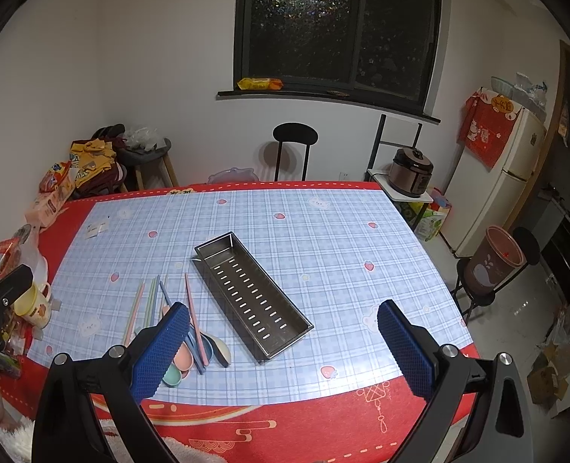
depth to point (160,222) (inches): 23.2
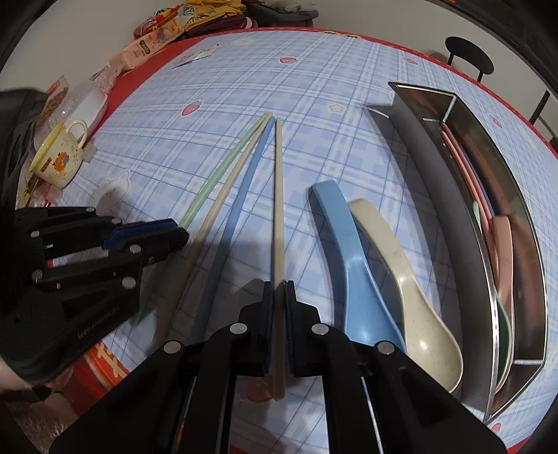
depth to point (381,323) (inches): 4.1
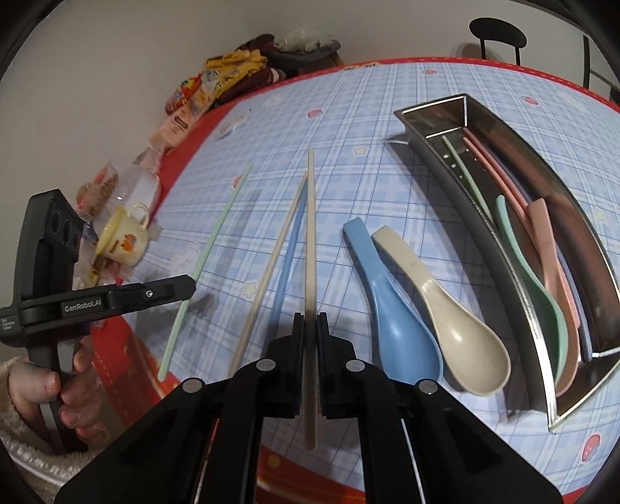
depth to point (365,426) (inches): 2.1
